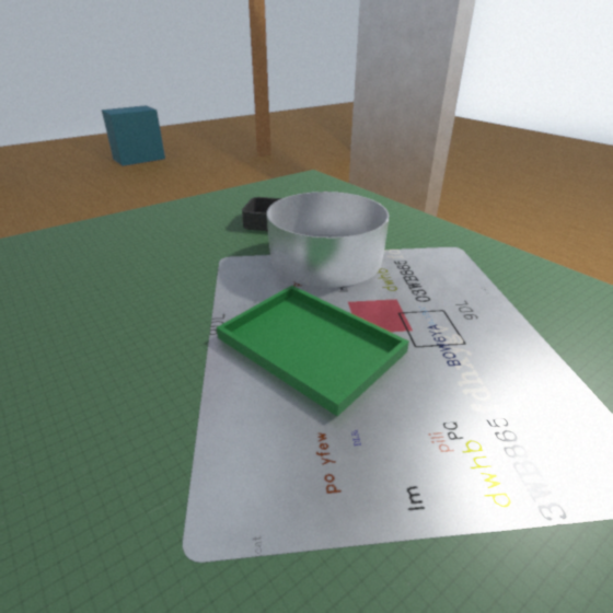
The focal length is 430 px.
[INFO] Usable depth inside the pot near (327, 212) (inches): 3 in
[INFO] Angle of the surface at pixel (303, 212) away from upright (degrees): 2°
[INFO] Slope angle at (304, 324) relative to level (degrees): 0°
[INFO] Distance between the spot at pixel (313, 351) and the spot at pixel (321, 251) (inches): 6 in
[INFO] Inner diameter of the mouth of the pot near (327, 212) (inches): 7 in
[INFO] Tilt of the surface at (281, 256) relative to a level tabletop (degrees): 87°
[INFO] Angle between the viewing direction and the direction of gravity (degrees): 56°
